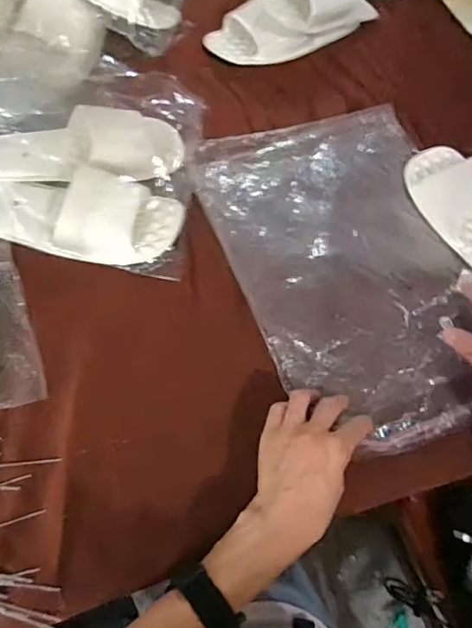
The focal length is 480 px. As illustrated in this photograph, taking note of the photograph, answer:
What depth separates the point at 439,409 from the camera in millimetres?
480

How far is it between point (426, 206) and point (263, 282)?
0.236 metres

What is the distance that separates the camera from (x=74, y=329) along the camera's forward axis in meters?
0.474

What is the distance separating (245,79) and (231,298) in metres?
0.367

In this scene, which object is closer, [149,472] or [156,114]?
[149,472]

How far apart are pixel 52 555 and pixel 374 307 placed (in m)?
0.380

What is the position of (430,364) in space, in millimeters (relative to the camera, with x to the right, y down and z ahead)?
(196, 51, 505)

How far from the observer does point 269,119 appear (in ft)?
2.168

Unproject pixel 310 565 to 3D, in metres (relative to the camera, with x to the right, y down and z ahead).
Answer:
(0.167, 0.569, 1.118)

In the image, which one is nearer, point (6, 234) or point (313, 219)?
point (6, 234)

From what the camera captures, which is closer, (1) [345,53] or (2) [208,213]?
(2) [208,213]

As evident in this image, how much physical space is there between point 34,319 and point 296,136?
0.376 meters

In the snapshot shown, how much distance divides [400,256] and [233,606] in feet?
1.287

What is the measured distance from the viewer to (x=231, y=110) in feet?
2.162

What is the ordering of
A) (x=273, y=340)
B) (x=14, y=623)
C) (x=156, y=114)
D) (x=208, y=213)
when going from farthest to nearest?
1. (x=156, y=114)
2. (x=208, y=213)
3. (x=273, y=340)
4. (x=14, y=623)

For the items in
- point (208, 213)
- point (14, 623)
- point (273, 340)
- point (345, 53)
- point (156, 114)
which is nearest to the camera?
point (14, 623)

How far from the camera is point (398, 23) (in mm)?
785

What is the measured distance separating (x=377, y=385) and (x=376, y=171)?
276 millimetres

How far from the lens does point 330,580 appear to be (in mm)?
1109

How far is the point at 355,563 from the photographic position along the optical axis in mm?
1117

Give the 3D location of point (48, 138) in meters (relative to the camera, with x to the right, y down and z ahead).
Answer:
(-0.229, -0.215, 0.577)

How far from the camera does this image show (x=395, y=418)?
1.525 ft

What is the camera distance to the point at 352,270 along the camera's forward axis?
1.743ft
